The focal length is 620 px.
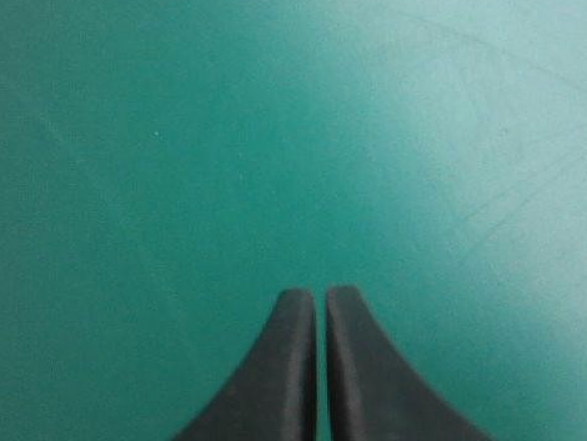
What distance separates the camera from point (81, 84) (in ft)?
1.27

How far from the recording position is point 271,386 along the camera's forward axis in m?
0.08

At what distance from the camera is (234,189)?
0.34m

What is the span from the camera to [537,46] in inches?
11.43

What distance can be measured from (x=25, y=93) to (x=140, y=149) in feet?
0.33

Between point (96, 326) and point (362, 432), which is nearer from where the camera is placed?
point (362, 432)

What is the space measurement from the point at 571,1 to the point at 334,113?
0.416ft

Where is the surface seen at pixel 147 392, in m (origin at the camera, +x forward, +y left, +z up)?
(0.336, 0.076, -0.090)

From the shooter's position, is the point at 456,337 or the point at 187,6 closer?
the point at 456,337

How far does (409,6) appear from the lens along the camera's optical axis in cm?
31.7

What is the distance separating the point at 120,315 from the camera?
0.35 metres

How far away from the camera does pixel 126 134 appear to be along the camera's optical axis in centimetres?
36.9

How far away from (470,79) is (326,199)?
9.4 cm

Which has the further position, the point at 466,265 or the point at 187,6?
the point at 187,6

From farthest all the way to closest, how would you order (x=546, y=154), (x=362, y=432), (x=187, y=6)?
1. (x=187, y=6)
2. (x=546, y=154)
3. (x=362, y=432)

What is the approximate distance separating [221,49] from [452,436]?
0.32 meters

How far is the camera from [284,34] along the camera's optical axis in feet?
1.12

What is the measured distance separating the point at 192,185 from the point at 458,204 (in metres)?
0.15

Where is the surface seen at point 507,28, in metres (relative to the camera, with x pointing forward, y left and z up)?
(0.297, -0.106, 0.095)

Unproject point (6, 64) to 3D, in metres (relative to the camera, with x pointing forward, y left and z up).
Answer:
(0.414, 0.191, 0.105)

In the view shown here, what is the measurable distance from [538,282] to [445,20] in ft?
0.45

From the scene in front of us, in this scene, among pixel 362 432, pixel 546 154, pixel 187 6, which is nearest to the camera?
pixel 362 432

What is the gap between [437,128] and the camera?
0.30 meters
